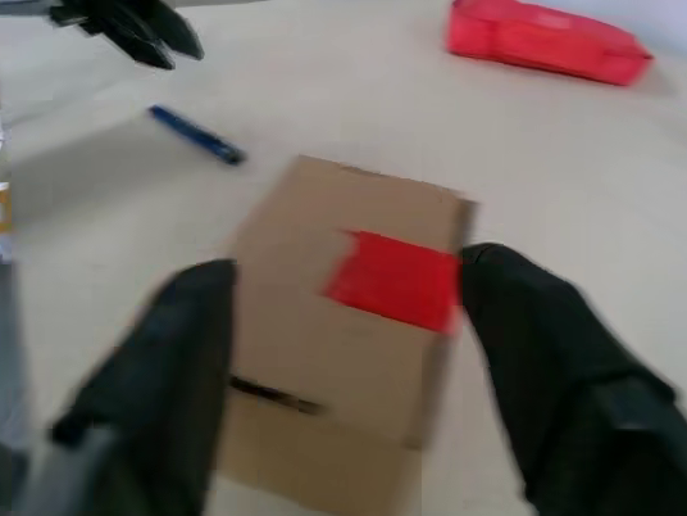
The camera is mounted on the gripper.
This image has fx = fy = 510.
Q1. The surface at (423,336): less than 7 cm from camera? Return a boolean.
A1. False

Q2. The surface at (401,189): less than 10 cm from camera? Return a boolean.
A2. False

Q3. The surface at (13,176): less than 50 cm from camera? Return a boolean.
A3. True

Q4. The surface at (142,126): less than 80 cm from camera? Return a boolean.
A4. True

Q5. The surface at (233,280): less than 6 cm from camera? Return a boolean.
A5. False

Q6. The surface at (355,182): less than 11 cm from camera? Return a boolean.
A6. False

